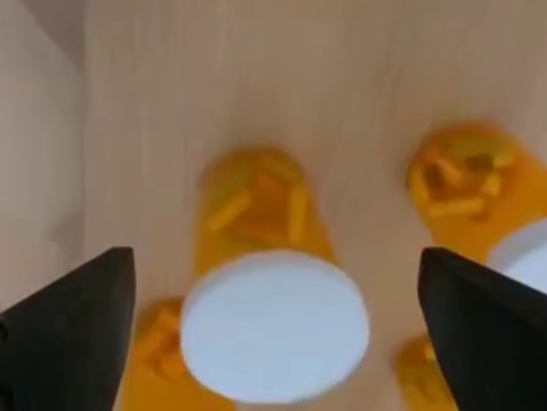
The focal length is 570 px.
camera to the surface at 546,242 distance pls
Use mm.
133 millimeters
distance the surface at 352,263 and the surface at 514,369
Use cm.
13.3 centimeters
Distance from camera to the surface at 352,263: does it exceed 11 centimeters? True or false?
true
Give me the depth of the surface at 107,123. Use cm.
17.5 centimeters
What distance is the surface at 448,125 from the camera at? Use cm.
18.7 centimeters
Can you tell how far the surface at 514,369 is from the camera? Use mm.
81 millimeters
